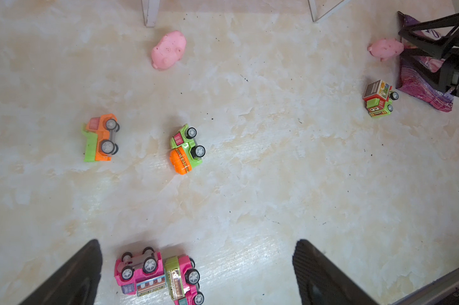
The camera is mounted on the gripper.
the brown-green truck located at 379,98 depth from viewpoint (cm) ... 35.2
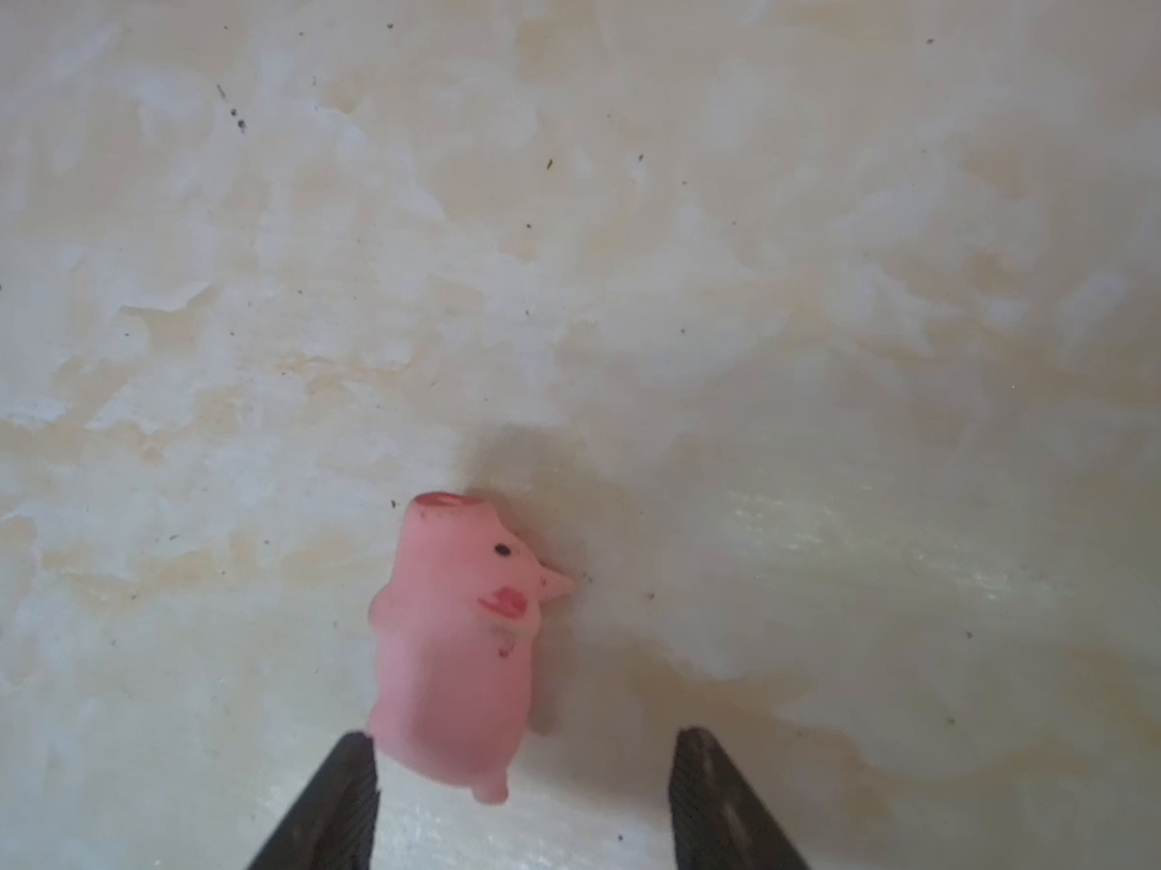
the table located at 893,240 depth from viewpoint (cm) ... 12.7
